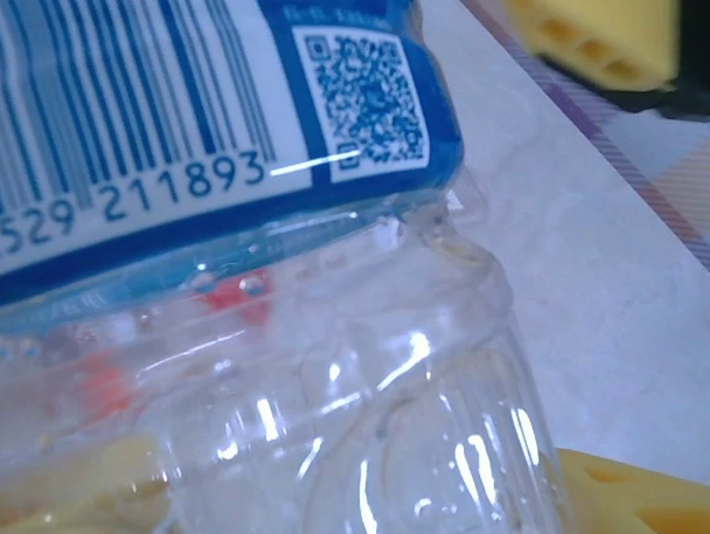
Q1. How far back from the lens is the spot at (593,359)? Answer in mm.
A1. Depth: 438 mm.

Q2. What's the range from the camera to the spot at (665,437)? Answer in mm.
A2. Roughly 426 mm.

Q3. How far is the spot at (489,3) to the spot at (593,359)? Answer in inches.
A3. They're about 20.2 in apart.

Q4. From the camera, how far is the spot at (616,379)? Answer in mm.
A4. Around 437 mm.

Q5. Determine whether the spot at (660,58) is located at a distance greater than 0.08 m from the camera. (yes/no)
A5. Yes.

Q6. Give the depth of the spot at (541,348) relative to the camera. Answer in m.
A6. Maybe 0.419 m.

